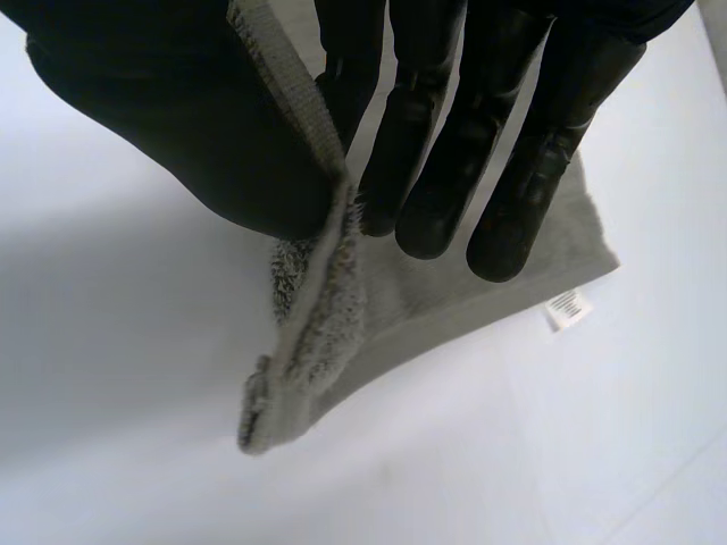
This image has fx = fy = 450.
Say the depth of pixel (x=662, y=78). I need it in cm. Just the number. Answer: 54.0
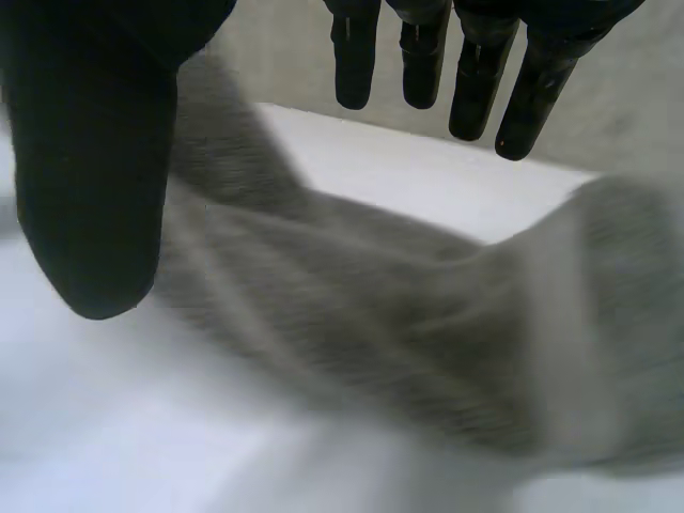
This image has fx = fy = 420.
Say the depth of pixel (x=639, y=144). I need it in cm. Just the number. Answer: 56.9
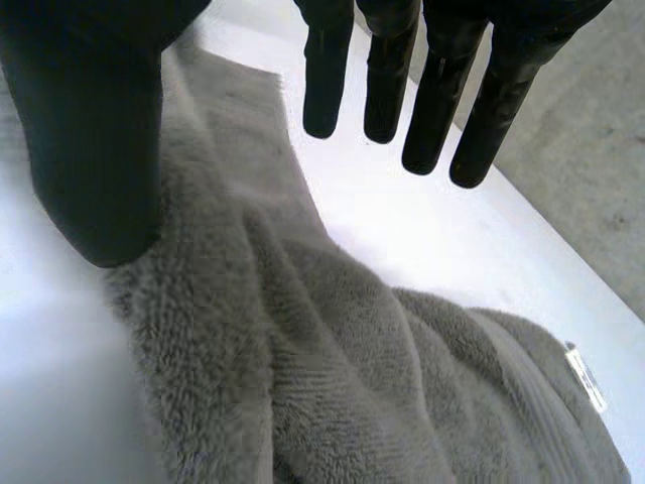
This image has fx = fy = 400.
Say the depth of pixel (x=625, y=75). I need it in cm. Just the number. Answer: 56.9
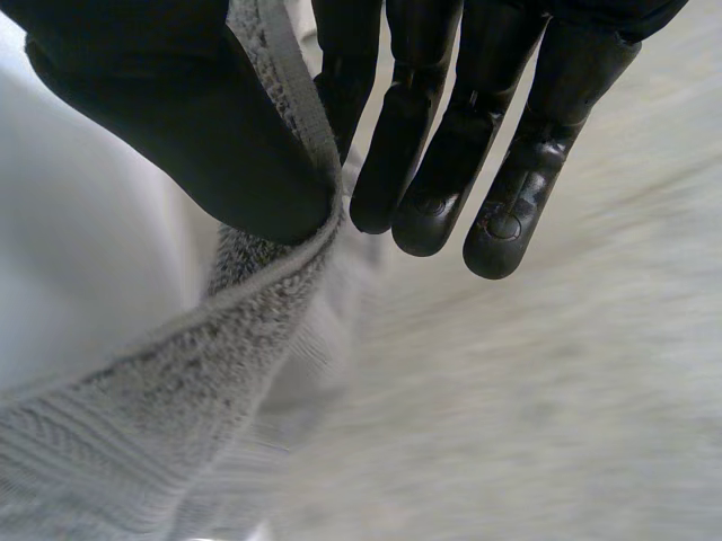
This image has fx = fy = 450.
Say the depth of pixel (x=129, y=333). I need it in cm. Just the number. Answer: 62.6
